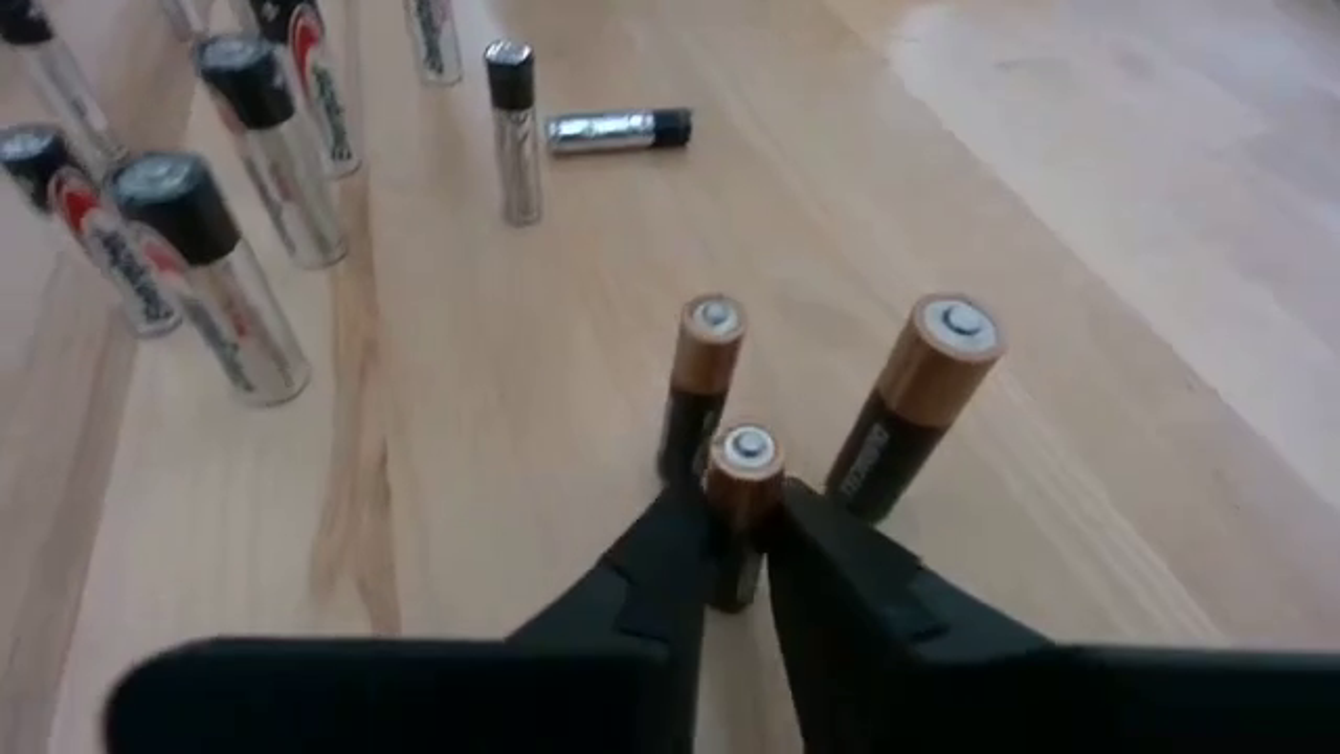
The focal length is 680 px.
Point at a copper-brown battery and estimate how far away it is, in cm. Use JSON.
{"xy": [951, 342], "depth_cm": 9.6}
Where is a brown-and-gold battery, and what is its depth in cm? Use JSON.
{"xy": [746, 468], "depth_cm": 9.2}
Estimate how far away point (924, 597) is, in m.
0.066
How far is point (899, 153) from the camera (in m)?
0.217
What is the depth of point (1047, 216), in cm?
20.4
